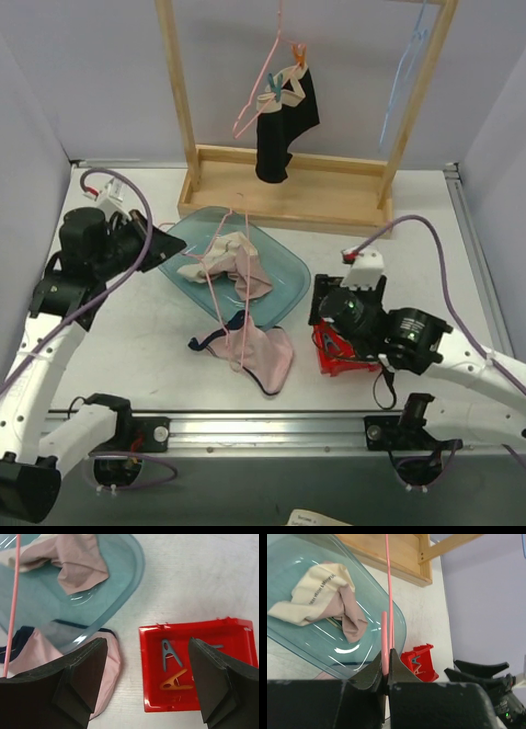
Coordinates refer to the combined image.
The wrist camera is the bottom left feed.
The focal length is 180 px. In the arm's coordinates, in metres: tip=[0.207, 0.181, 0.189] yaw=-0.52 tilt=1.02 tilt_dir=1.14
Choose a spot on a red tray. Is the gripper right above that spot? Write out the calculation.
Red tray: at (153, 696)
Spot straight below the gripper: (157, 641)
Offset right in the picture ≈ -0.004 m
Offset up in the picture ≈ -0.078 m
Picture right, in the arm's axes = (cos(yaw), sin(yaw)) = (cos(-0.52), sin(-0.52)) = (0.868, -0.497)
Picture up, in the arm's axes = (-sin(yaw), cos(yaw)) = (0.497, 0.868)
Move = offset right × picture right + offset up × picture up = -0.004 × (0.868, -0.497) + (-0.078) × (0.497, 0.868) = (-0.042, -0.066) m
Target = tip + move = (0.207, 0.181) + (-0.042, -0.066) = (0.165, 0.115) m
Length of the move = √((-0.042)² + (-0.066)²) = 0.078 m
Lined up (within 0.02 m)? 0.078 ≥ 0.02, so no
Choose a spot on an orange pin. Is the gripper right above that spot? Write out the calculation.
Orange pin: at (174, 682)
Spot straight below the gripper: (157, 641)
Offset right in the picture ≈ 0.026 m
Offset up in the picture ≈ -0.070 m
Picture right, in the arm's axes = (cos(yaw), sin(yaw)) = (cos(-0.52), sin(-0.52)) = (0.868, -0.497)
Picture up, in the arm's axes = (-sin(yaw), cos(yaw)) = (0.497, 0.868)
Move = offset right × picture right + offset up × picture up = 0.026 × (0.868, -0.497) + (-0.070) × (0.497, 0.868) = (-0.012, -0.074) m
Target = tip + move = (0.207, 0.181) + (-0.012, -0.074) = (0.195, 0.107) m
Length of the move = √((-0.012)² + (-0.074)²) = 0.075 m
Lined up (within 0.02 m)? 0.075 ≥ 0.02, so no
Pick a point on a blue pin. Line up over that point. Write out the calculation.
Blue pin: at (166, 653)
Spot straight below the gripper: (157, 641)
Offset right in the picture ≈ 0.013 m
Offset up in the picture ≈ -0.021 m
Picture right, in the arm's axes = (cos(yaw), sin(yaw)) = (cos(-0.52), sin(-0.52)) = (0.868, -0.497)
Picture up, in the arm's axes = (-sin(yaw), cos(yaw)) = (0.497, 0.868)
Move = offset right × picture right + offset up × picture up = 0.013 × (0.868, -0.497) + (-0.021) × (0.497, 0.868) = (0.001, -0.025) m
Target = tip + move = (0.207, 0.181) + (0.001, -0.025) = (0.208, 0.156) m
Length of the move = √(0.001² + (-0.025)²) = 0.025 m
Lined up to begin with (within 0.02 m)? 0.025 ≥ 0.02, so no
